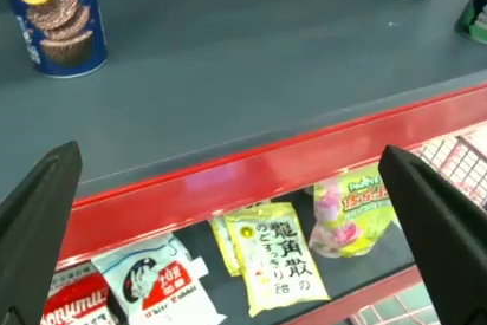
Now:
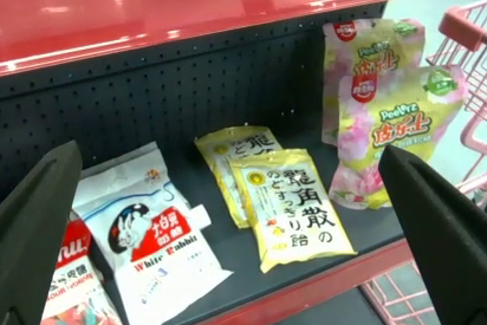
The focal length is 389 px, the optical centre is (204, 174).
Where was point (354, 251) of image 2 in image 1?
[328, 297]
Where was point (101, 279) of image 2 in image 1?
[117, 323]
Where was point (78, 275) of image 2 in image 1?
[99, 323]
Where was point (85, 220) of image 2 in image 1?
[103, 273]
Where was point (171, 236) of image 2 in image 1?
[175, 287]
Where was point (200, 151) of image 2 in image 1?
hidden
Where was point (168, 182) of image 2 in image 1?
[172, 238]
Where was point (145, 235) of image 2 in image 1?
[154, 286]
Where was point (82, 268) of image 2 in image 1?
[102, 317]
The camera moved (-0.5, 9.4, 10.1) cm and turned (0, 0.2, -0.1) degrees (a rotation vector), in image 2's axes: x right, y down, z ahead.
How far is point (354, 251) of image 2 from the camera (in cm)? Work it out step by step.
Match in image 1: (328, 297)
Lens distortion: small
With the camera's turn undone = (328, 297) rotated by (0, -0.2, 0.1) degrees = (326, 297)
Shift in y = 297 - 251 = 46 px
Pixels from centre = 297 - 174 = 123 px
Depth = (focal length * move down - pixels from centre * move ahead) / shift = (389 * 9.4 - 123 * 10.1) / 46 = (3656.6 - 1242.3) / 46 = 2414.3 / 46 = 52.5 cm
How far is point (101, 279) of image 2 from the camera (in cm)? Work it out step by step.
Match in image 1: (117, 323)
Lens distortion: small
With the camera's turn undone = (117, 323) rotated by (0, -0.2, 0.1) degrees = (115, 323)
Shift in y = 323 - 279 = 44 px
Pixels from centre = 323 - 174 = 149 px
Depth = (focal length * move down - pixels from centre * move ahead) / shift = (389 * 9.4 - 149 * 10.1) / 44 = (3656.6 - 1504.9) / 44 = 2151.7 / 44 = 48.9 cm
